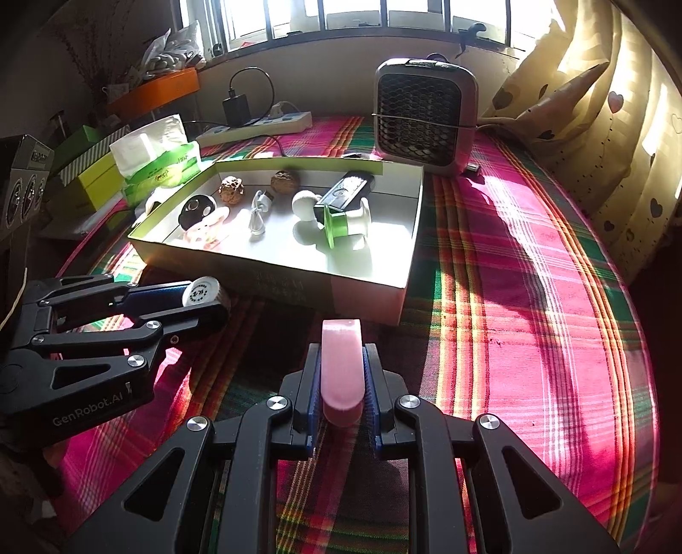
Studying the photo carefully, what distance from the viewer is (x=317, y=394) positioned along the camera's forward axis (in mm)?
89

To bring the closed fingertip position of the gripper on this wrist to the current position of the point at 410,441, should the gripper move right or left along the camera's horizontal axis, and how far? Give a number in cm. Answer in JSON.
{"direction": "right", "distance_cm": 2.0}

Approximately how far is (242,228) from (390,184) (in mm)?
143

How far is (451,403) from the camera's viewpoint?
11.7cm

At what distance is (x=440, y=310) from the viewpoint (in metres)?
0.154

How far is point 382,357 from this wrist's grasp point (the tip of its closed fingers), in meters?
0.025

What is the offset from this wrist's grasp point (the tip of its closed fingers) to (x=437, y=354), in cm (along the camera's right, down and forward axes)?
(5.4, 0.2, 0.6)

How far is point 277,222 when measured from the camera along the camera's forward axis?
0.223m

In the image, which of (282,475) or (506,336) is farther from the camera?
(506,336)

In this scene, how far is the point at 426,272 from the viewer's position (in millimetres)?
175

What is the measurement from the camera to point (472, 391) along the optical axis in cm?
11.9

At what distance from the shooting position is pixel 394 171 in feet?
0.721

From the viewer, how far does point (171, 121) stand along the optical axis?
0.956 feet

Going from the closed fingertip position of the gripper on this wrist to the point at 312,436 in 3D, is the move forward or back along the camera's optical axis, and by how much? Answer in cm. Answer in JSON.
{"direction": "back", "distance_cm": 5.9}

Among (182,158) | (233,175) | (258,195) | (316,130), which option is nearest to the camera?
(258,195)

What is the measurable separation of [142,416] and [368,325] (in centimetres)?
15.9

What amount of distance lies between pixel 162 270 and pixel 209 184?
0.417 ft

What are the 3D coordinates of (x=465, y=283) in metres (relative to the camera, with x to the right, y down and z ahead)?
(0.087, -0.002, 0.166)

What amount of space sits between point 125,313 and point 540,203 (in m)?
0.396

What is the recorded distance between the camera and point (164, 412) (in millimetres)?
120

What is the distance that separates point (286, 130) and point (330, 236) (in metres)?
0.359

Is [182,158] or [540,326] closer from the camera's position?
[540,326]

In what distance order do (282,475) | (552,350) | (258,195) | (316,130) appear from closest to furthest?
1. (282,475)
2. (552,350)
3. (258,195)
4. (316,130)

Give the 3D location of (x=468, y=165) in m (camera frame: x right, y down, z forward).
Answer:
(0.157, -0.146, 0.266)

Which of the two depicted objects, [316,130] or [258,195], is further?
[316,130]

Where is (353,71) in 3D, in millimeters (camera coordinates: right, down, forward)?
(32, -473, 436)

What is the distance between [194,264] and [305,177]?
145mm
